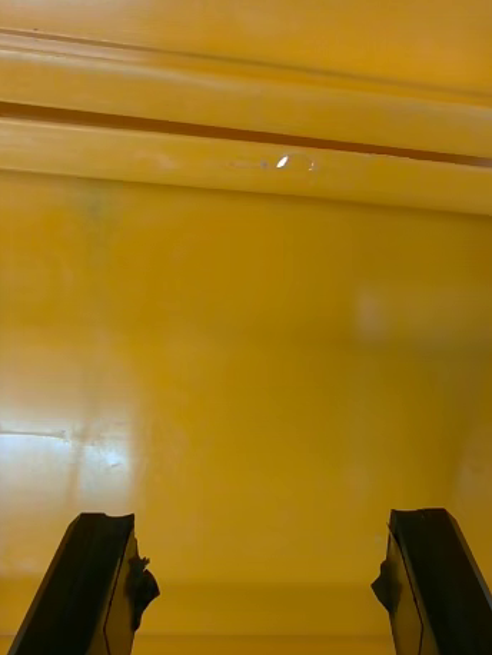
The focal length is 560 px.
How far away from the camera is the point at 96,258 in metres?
0.239

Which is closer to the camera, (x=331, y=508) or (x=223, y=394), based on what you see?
(x=223, y=394)

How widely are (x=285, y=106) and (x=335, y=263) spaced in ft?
0.324

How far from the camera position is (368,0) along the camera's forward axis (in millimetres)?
199

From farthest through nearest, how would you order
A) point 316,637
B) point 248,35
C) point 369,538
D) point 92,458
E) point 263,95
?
point 316,637 → point 369,538 → point 92,458 → point 248,35 → point 263,95

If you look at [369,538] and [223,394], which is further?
[369,538]

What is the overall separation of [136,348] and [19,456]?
0.271 ft

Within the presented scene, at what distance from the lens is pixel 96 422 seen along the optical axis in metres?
0.275

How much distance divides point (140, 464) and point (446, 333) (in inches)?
6.31

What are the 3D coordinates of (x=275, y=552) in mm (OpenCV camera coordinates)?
(16, 120, 314)

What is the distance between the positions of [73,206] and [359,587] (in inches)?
10.09

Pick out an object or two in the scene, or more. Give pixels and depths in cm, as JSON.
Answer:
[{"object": "yellow bin", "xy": [283, 132], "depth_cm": 16.0}]

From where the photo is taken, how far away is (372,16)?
202mm

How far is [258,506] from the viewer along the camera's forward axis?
0.301 meters

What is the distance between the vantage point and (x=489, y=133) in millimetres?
162

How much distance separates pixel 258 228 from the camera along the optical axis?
0.236 meters

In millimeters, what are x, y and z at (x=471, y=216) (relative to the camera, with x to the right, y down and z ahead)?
(98, -48, 236)

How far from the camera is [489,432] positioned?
28.7 centimetres
